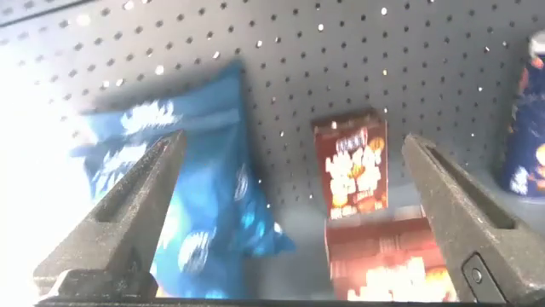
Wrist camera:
Distance, the blue bag at [188, 188] to point [521, 286]?
A. 46.9 centimeters
B. 13.7 centimeters
C. 25.3 centimeters
D. 7.4 centimeters
C.
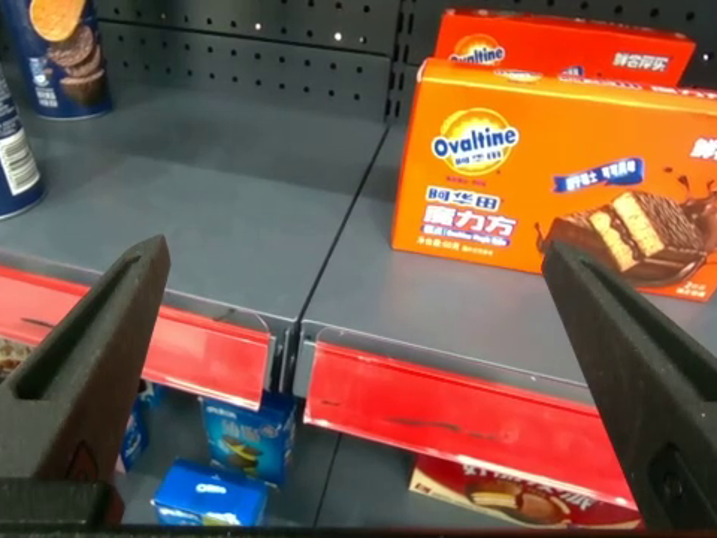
Distance, the orange box at [566, 180] to the red price strip at [447, 396]?
A. 12.3 centimeters
B. 17.5 centimeters
A.
